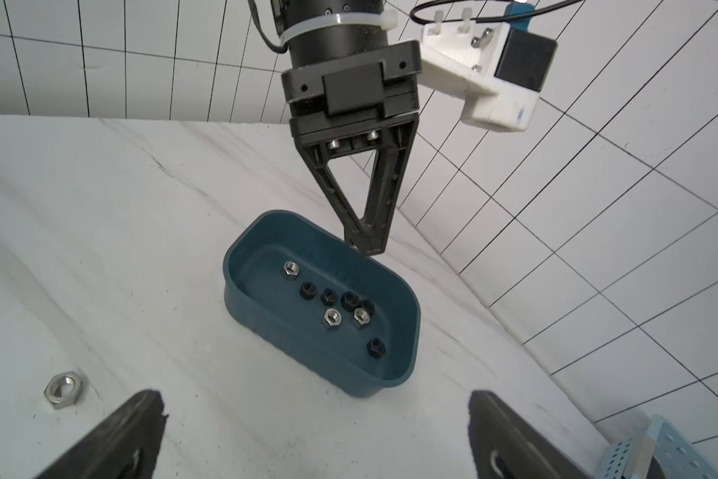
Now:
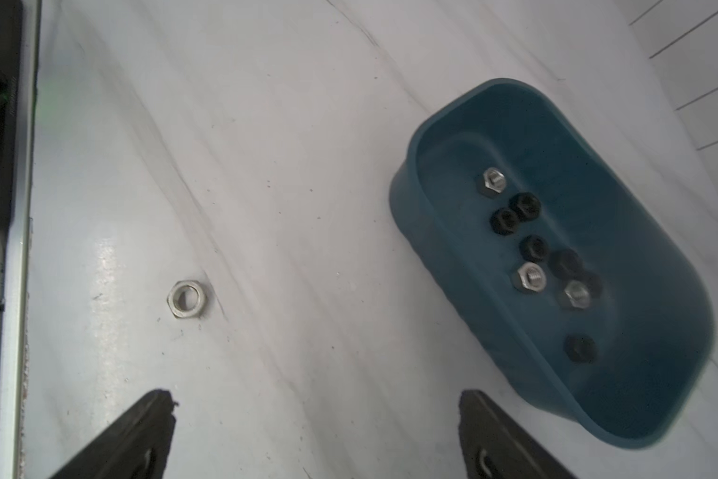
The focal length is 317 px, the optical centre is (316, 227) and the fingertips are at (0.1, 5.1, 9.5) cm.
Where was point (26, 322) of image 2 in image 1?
out of view
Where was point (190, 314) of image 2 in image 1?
[67, 400]
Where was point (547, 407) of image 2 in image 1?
[367, 393]
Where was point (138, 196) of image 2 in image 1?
[11, 322]
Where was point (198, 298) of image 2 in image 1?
[74, 386]
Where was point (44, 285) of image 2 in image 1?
out of view
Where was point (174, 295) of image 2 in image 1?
[50, 386]
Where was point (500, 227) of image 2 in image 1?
[306, 294]
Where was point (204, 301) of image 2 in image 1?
[79, 388]
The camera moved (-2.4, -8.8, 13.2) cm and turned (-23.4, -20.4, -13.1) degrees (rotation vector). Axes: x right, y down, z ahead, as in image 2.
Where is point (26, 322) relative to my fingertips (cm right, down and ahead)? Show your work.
Match in image 1: out of view, so can't triangulate
Depth ≈ 20.8 cm
Right of the camera ≈ -19.1 cm
Down from the camera ≈ 5.8 cm
Offset = (right, down, depth) - fingertips = (-19.1, 5.8, 20.8) - (0.1, 5.1, 9.5) = (-19.2, 0.7, 11.3) cm
Between the fingers? no
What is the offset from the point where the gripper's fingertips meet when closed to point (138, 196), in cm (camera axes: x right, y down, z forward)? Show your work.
Match in image 1: (11, 322)
Lens distortion: small, but non-square pixels can throw off triangulation
Depth ≈ 24.6 cm
Right of the camera ≈ -13.8 cm
Down from the camera ≈ -2.2 cm
Offset = (right, down, depth) - fingertips = (-13.8, -2.2, 24.6) - (0.1, 5.1, 9.5) = (-13.9, -7.3, 15.1) cm
Between the fingers? no
